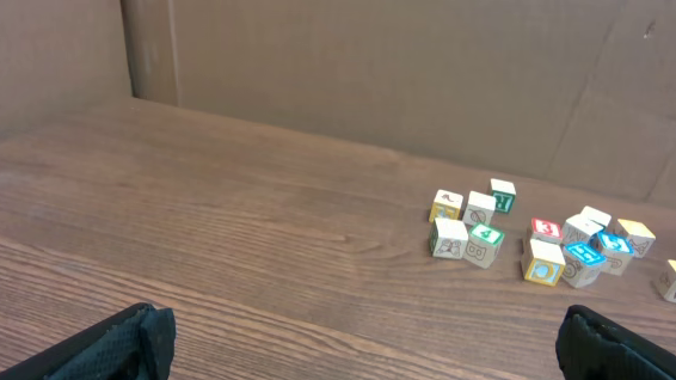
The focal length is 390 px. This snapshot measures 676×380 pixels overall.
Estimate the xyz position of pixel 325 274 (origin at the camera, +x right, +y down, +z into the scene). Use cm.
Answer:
(-1.1, 7.8, 35.9)

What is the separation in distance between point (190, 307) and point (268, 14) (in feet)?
1.604

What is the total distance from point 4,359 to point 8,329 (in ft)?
0.088

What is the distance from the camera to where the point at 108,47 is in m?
0.700

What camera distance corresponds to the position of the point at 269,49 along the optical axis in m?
0.651

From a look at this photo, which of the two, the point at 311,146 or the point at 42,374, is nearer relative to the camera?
the point at 42,374

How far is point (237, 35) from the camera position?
0.660 m

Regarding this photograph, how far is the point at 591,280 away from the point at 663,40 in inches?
13.25

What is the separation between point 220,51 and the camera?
0.685 metres

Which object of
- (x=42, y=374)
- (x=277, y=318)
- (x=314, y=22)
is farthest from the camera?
(x=314, y=22)

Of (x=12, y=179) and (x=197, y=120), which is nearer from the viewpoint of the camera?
(x=12, y=179)

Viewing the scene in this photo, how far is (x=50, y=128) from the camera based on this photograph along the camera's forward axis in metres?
0.568

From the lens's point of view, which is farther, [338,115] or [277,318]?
[338,115]

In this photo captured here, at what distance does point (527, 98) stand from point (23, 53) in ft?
2.358

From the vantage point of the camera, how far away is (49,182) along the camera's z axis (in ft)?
1.457

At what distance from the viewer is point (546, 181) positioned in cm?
59.4

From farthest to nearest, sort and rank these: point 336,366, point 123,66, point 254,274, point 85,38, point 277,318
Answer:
1. point 123,66
2. point 85,38
3. point 254,274
4. point 277,318
5. point 336,366

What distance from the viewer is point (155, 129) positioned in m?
0.598

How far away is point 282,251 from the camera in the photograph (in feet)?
1.247

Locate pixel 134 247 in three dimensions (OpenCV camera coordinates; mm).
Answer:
(-188, 54, 364)

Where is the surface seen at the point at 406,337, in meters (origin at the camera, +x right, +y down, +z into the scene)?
(0.055, 0.117, 0.304)

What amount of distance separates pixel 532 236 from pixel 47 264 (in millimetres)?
457

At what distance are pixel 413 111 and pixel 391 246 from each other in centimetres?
28.6
